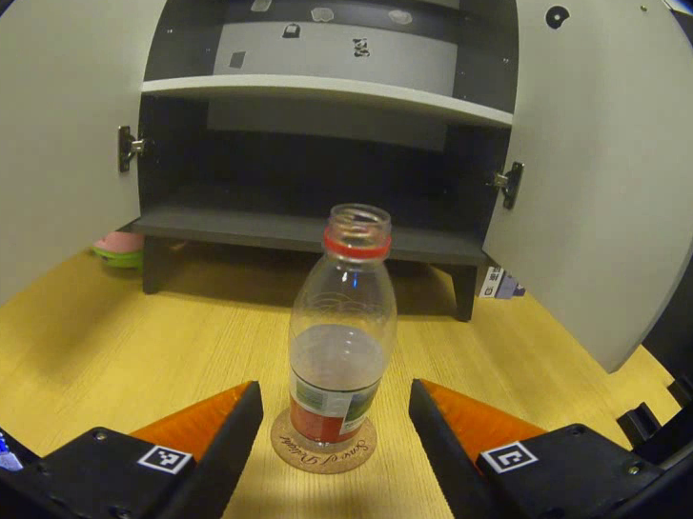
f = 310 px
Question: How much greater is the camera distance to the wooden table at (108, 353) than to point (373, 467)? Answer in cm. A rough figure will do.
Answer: Around 5 cm deeper.

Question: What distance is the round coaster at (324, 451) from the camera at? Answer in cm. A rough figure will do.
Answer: Approximately 20 cm.

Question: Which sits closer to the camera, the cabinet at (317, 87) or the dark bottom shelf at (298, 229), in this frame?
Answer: The cabinet, by the look of it.

